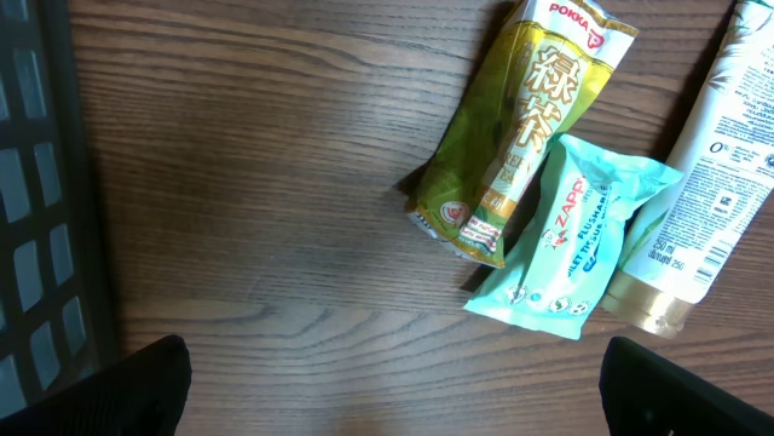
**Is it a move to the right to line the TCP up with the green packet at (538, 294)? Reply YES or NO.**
YES

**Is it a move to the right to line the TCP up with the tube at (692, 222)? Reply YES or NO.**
YES

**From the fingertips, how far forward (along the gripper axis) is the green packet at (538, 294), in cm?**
12 centimeters

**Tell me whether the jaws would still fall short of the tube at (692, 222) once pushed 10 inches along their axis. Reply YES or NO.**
NO

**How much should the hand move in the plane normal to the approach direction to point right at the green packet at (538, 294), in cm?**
9 centimeters right / 7 centimeters down

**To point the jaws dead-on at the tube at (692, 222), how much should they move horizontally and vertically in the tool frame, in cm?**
17 centimeters right / 2 centimeters down

